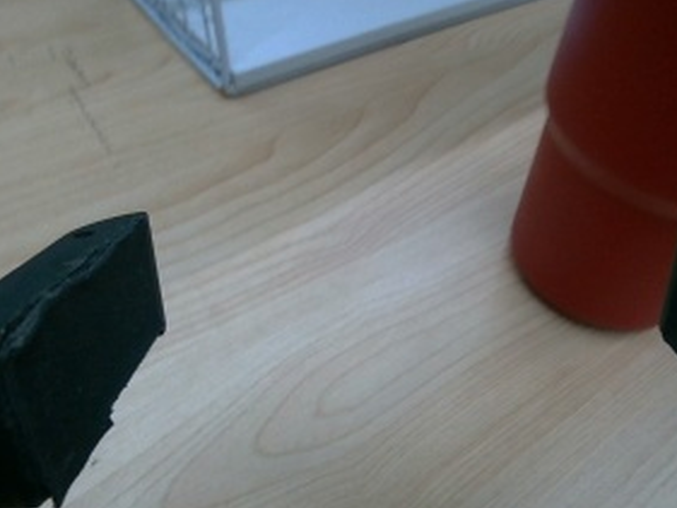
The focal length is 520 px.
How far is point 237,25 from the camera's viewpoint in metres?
0.324

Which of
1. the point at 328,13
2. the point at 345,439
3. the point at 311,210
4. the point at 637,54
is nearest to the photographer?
the point at 637,54

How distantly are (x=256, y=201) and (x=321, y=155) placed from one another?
0.044m

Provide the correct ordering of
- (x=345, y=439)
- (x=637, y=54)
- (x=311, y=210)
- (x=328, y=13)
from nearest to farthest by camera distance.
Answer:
(x=637, y=54), (x=345, y=439), (x=311, y=210), (x=328, y=13)

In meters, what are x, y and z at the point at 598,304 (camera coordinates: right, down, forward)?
(0.095, 0.018, 0.184)

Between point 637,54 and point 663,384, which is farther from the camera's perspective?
point 663,384

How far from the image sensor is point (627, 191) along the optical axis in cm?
14.4

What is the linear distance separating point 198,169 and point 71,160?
61 millimetres

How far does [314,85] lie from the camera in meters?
0.301

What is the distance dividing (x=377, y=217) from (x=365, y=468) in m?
0.110

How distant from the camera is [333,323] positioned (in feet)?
0.657

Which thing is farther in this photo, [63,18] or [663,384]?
[63,18]

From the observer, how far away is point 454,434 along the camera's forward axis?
173 mm

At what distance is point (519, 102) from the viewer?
11.68 inches

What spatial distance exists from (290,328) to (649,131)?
0.134 meters

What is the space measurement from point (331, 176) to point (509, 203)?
0.086 metres

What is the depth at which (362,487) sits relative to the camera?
0.163 m

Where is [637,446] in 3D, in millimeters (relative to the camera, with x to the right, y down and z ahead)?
(101, 65, 171)

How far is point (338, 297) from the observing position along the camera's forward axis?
208mm

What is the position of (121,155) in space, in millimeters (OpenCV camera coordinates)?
(-105, -48, 260)

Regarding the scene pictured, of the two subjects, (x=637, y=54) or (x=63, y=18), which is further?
(x=63, y=18)

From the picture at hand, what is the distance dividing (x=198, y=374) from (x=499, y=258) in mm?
128

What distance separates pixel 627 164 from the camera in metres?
0.139
